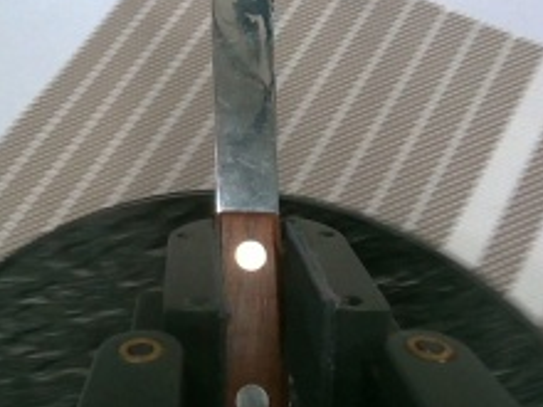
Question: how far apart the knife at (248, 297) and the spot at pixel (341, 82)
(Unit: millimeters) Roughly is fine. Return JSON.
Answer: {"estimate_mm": 128}

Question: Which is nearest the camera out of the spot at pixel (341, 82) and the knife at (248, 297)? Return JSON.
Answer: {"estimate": "knife at (248, 297)"}

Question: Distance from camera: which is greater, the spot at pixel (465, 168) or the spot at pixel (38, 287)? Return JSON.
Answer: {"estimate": "spot at pixel (465, 168)"}

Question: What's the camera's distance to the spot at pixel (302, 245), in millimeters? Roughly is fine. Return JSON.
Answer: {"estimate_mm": 91}

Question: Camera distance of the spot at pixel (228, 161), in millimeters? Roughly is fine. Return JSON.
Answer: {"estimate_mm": 98}

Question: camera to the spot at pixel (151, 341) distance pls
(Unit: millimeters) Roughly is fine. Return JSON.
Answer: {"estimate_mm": 67}

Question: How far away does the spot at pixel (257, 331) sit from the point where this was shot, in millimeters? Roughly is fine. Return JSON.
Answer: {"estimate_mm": 87}

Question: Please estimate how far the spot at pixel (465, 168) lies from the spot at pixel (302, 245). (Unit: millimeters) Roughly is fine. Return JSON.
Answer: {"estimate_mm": 114}

